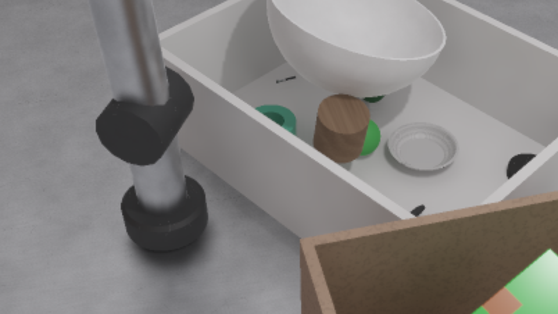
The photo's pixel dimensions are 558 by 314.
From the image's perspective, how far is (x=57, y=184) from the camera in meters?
0.854

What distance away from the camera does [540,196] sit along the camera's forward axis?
58.1 centimetres

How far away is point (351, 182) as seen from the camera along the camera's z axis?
0.670 metres

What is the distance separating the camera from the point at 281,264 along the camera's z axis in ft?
2.494

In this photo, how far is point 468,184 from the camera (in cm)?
82.9

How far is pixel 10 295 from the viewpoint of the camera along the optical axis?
74.6cm

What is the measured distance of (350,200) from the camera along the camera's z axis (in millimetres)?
681

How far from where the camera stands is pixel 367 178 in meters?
0.840

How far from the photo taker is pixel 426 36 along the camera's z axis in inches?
34.04
